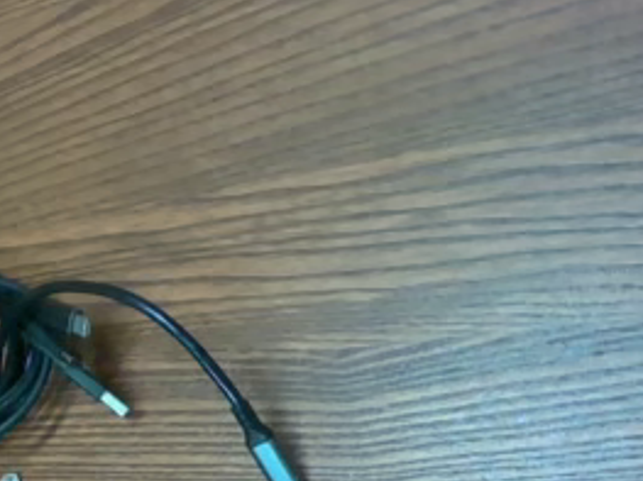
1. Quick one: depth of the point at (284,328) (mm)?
303 mm
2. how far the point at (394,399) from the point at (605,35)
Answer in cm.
14.8 cm
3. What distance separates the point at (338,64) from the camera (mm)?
334 mm
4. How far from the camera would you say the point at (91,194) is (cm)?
35.5 cm
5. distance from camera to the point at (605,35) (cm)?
30.2 cm
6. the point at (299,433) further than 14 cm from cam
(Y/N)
Y
